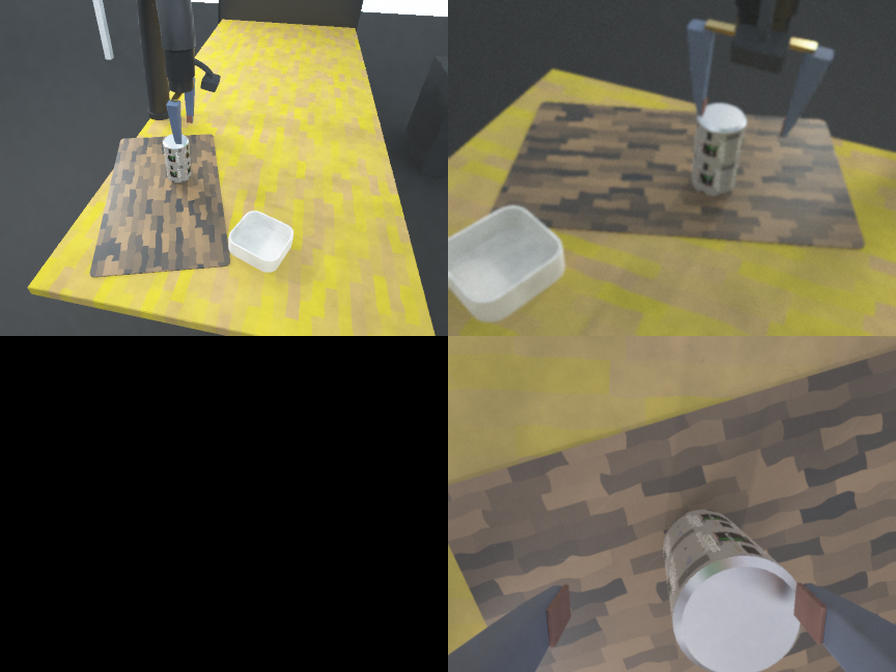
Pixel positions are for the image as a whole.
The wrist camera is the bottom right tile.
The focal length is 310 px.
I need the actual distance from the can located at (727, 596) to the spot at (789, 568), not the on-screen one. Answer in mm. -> Measured in 3D, the distance from the can located at (727, 596) to the spot at (789, 568) is 155 mm.
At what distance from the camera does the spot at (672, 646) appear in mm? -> The distance between the camera and the spot at (672, 646) comes out to 283 mm.
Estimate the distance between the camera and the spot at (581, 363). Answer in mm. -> The distance from the camera to the spot at (581, 363) is 238 mm.
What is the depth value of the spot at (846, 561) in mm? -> Looking through the camera, the spot at (846, 561) is about 280 mm away.
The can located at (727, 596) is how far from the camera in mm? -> The can located at (727, 596) appears at a camera distance of 145 mm.
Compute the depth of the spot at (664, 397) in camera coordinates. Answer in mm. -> In camera coordinates, the spot at (664, 397) has a depth of 247 mm.
